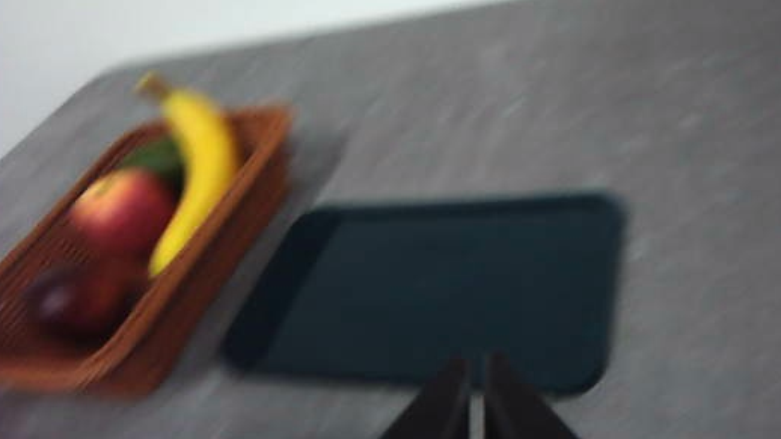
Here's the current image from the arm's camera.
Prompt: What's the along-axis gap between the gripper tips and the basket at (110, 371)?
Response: About 9.9 inches.

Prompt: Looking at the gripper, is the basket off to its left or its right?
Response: Left, I think.

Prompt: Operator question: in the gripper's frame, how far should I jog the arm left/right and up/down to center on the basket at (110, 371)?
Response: The gripper should go 8.8 inches left and 6.7 inches down.

